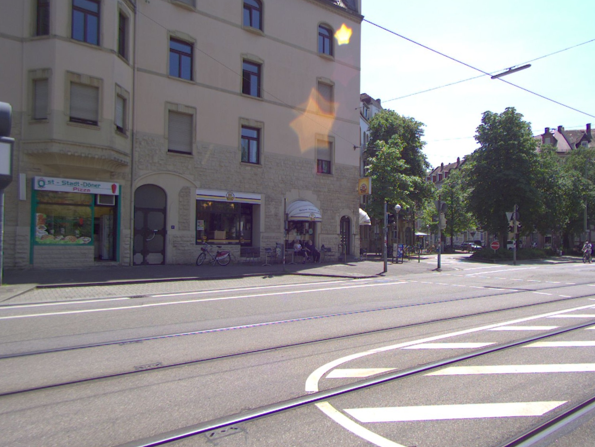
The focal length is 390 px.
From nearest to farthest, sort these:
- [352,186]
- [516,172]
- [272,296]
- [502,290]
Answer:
[272,296]
[502,290]
[352,186]
[516,172]

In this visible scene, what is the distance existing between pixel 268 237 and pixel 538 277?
12765 mm

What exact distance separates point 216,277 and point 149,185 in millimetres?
6446

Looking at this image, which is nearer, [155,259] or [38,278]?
[38,278]

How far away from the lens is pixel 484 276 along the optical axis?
16476 millimetres

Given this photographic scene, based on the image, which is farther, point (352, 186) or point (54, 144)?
point (352, 186)

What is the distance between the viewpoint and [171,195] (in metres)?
18.4

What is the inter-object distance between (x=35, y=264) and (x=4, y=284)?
4.12 meters

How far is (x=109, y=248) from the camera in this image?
17.4m

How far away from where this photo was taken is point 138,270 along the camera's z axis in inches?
565

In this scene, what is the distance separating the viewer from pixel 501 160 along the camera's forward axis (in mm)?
35395

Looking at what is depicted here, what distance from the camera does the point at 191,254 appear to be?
1882cm

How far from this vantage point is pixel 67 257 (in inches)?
623

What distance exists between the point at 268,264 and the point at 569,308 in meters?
12.7

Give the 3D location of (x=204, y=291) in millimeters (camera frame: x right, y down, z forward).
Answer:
(-2567, 1825, 10807)

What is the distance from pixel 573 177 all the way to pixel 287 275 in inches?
1529

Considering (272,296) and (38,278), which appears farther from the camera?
(38,278)

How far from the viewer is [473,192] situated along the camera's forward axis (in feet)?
115

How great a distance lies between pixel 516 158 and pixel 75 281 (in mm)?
35002

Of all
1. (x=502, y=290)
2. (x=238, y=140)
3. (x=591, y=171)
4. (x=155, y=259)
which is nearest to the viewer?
(x=502, y=290)

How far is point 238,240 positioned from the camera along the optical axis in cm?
2125

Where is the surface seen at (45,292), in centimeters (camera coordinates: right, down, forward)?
(-659, 172, 1020)

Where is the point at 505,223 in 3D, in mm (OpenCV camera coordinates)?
(18821, 28, 35126)
